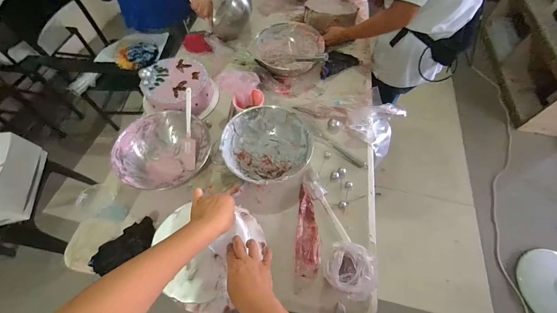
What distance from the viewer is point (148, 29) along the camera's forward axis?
113.7 cm

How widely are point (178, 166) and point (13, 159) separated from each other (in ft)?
2.274

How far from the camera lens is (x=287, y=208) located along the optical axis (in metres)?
0.642

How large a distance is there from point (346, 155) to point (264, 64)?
0.409 metres

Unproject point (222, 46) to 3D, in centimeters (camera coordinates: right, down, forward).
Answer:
(-20.3, -39.6, 88.0)

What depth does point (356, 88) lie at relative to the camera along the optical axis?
0.852m

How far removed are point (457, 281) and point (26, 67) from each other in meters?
2.543

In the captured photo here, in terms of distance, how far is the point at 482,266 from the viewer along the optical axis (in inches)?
46.83

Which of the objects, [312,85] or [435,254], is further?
[435,254]

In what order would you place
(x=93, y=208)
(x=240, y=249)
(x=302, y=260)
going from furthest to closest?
(x=93, y=208) > (x=302, y=260) > (x=240, y=249)

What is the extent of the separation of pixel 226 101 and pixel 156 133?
0.825 ft

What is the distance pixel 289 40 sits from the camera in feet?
3.002

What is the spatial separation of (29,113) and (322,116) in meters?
1.898

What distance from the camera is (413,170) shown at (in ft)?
4.933

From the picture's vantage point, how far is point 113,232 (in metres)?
0.593

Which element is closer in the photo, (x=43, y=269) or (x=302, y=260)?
(x=302, y=260)

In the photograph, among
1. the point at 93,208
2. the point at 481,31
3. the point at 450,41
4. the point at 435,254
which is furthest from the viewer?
the point at 481,31

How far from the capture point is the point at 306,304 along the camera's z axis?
20.99 inches

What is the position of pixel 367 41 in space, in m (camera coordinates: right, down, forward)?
(0.355, -0.458, 0.976)

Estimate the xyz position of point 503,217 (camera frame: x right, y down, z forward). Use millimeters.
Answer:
(1181, 322, 1288)

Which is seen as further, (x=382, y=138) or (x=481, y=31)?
(x=481, y=31)

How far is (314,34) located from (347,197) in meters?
0.594

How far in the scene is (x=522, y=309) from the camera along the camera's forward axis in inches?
44.76
